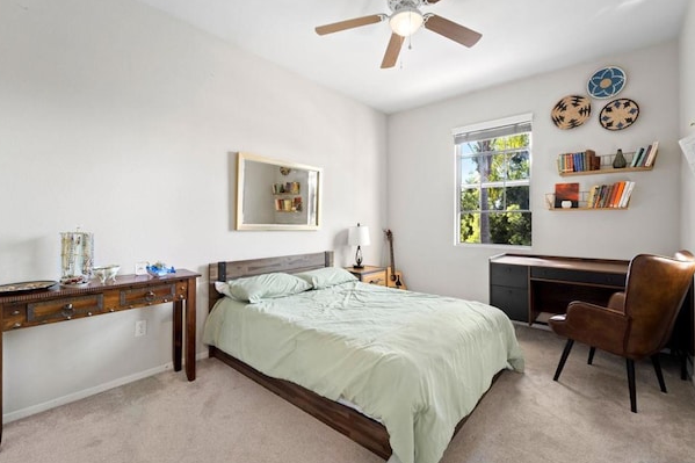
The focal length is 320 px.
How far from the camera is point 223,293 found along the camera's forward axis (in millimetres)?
2860

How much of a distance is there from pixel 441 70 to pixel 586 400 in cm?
323

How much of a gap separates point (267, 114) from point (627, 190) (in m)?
3.61

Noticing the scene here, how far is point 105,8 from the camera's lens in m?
2.34

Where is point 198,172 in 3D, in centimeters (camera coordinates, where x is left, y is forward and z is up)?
(131, 286, 53)

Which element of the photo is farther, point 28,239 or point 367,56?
point 367,56

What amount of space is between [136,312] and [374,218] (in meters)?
3.12

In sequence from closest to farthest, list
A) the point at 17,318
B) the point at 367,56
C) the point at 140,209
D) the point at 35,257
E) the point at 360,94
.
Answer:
the point at 17,318
the point at 35,257
the point at 140,209
the point at 367,56
the point at 360,94

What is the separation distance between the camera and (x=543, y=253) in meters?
3.62

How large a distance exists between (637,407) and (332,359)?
200 centimetres

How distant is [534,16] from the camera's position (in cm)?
253

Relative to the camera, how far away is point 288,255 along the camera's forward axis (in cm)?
357

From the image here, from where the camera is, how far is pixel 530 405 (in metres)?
2.09

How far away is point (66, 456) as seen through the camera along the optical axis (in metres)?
1.69

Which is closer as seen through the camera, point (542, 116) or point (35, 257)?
point (35, 257)

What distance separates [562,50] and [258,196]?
10.8ft

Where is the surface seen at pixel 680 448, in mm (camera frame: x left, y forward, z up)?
(-1749, 1677, -1136)

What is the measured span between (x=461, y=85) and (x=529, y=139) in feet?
3.42

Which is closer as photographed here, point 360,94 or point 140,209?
point 140,209

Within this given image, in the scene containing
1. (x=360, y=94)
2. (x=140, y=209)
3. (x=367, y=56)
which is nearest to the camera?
(x=140, y=209)

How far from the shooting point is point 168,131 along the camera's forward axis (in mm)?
2672

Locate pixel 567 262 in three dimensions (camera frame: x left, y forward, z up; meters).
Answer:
(-2.29, 3.30, -0.32)

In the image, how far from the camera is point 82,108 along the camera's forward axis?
2.26 m
